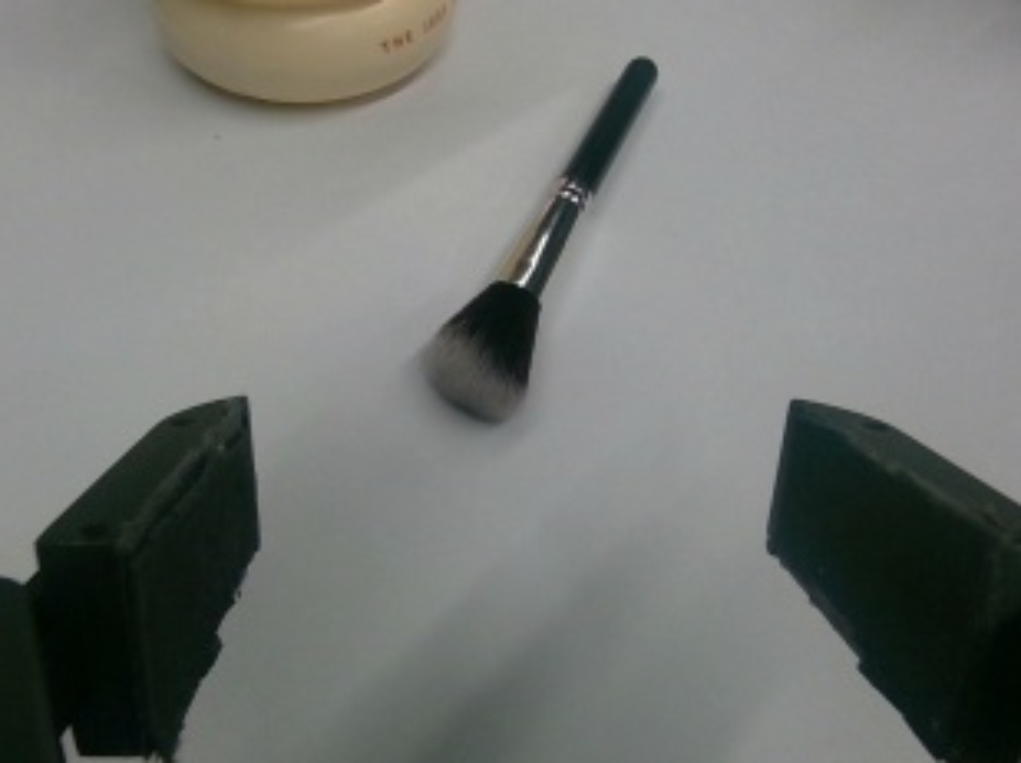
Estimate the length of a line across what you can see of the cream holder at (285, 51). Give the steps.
Physical size: about 8.3 cm
Edges: (170, 51), (434, 51)
Apparent size = 434 - 170 = 264 px
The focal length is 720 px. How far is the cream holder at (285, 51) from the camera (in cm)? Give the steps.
Depth = focal length * physical size / apparent size = 720 * 8.3 / 264 = 22.6 cm
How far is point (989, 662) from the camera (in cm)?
6.6
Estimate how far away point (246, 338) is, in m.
0.182
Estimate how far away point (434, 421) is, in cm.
17.0
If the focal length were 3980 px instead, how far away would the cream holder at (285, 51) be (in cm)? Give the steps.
Depth = focal length * physical size / apparent size = 3980 * 8.3 / 264 = 125.1 cm
